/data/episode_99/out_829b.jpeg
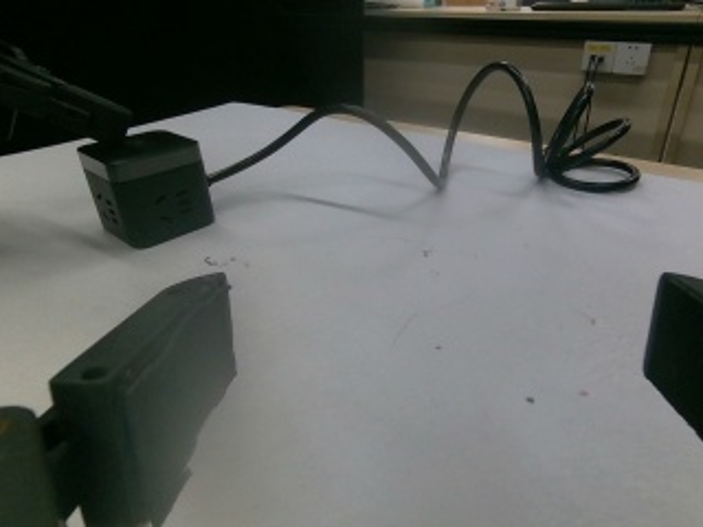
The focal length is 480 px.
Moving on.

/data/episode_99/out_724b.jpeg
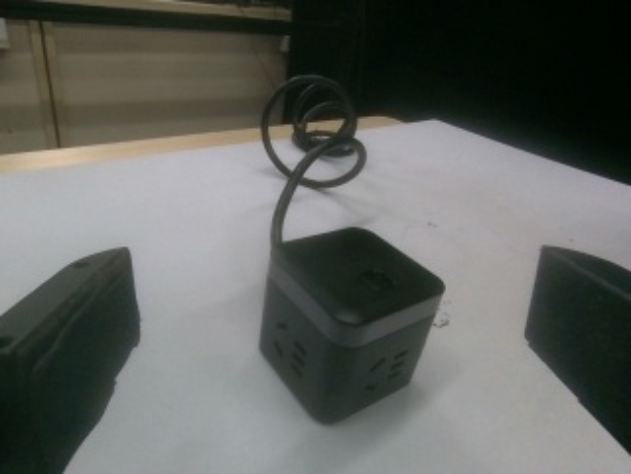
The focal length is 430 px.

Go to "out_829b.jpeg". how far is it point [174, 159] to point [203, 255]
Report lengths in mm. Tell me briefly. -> The distance from point [174, 159] to point [203, 255] is 63 mm.
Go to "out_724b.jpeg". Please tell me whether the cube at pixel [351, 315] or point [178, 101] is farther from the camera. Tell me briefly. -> Looking at the cube at pixel [351, 315] and point [178, 101], the one further back is point [178, 101].
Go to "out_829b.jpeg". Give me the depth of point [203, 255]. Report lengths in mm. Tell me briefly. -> Along the camera's viewing axis, point [203, 255] is 301 mm out.
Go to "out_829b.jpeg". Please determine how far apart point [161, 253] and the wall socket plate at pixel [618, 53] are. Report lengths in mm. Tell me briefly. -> The straight-line distance between point [161, 253] and the wall socket plate at pixel [618, 53] is 1385 mm.
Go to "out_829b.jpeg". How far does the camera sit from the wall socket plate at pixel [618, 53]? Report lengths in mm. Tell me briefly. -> The camera sees the wall socket plate at pixel [618, 53] at a depth of 1240 mm.
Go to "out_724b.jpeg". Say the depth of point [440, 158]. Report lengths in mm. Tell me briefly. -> Point [440, 158] sits 526 mm from the camera.
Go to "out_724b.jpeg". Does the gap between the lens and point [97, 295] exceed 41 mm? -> yes
